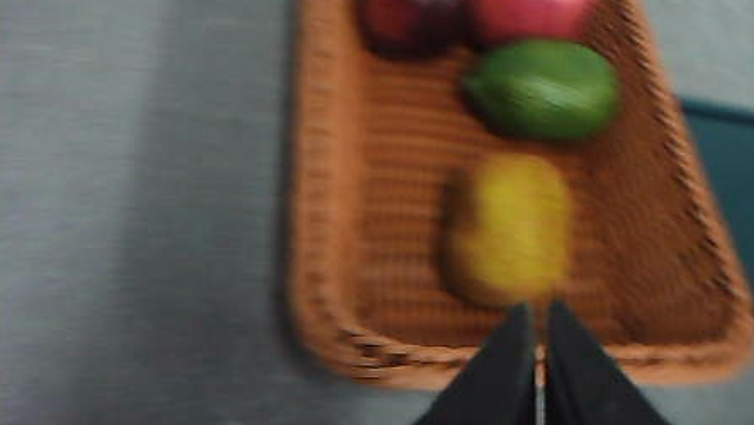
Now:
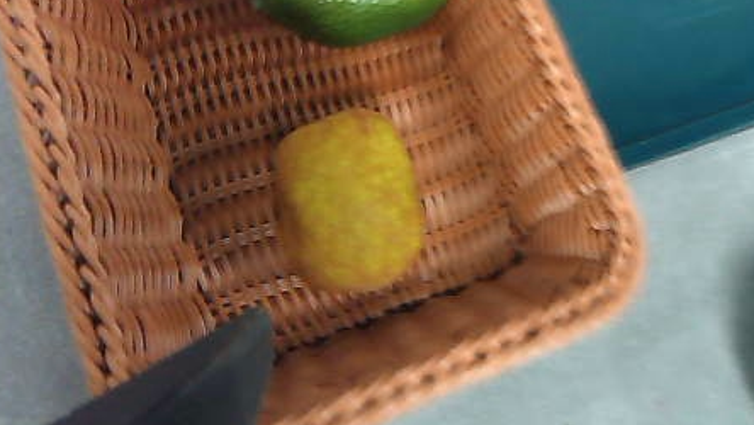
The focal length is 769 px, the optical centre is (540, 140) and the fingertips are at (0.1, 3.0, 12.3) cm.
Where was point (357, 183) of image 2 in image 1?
[532, 201]
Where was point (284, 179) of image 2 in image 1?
[474, 183]
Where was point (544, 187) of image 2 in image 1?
[661, 279]
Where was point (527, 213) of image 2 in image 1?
[638, 306]
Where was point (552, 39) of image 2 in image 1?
[691, 163]
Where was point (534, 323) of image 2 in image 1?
[655, 353]
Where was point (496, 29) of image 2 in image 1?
[640, 152]
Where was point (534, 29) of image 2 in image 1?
[677, 152]
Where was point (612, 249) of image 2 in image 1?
[725, 323]
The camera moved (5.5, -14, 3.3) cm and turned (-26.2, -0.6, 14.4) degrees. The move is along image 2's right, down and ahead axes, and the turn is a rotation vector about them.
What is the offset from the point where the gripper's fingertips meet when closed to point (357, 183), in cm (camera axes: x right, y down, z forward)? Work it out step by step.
In image 1: (532, 201)
Lens distortion: small
Without the rotation = (532, 201) rotated by (26.2, 0.6, -14.4) degrees = (509, -162)
Shift in y = -162 - 183 = -345 px
Pixels from centre = -162 - 140 = -302 px
Depth = (focal length × move down - pixels from centre × move ahead) / shift = (769 × (-14) - (-302) × 3.3) / (-345) = (-10766 - (-996.6)) / (-345) = -9769.4 / (-345) = 28.3 cm
Right of the camera = (x - centre x) × depth / focal length = (357 - 540) × 28.3 / 769 = -6.7 cm
Down from the camera = (y - centre y) × depth / focal length = (183 - 140) × 28.3 / 769 = 1.6 cm
From the fingertips = (right, down, depth) - fingertips = (-6.7, 1.6, 28.3) - (0.1, 3.0, 12.3) = (-6.8, -1.4, 16.0) cm
Between the fingers? no
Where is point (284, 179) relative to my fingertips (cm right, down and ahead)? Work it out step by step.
In image 1: (474, 183)
Lens distortion: small
Without the rotation = (474, 183) rotated by (26.2, 0.6, -14.4) degrees = (444, -166)
Shift in y = -166 - 179 = -345 px
Pixels from centre = -166 - 140 = -306 px
Depth = (focal length × move down - pixels from centre × move ahead) / shift = (769 × (-14) - (-306) × 3.3) / (-345) = (-10766 - (-1009.8)) / (-345) = -9756.2 / (-345) = 28.3 cm
Right of the camera = (x - centre x) × depth / focal length = (284 - 540) × 28.3 / 769 = -9.4 cm
Down from the camera = (y - centre y) × depth / focal length = (179 - 140) × 28.3 / 769 = 1.4 cm
From the fingertips = (right, down, depth) - fingertips = (-9.4, 1.4, 28.3) - (0.1, 3.0, 12.3) = (-9.5, -1.6, 16.0) cm
Between the fingers? no
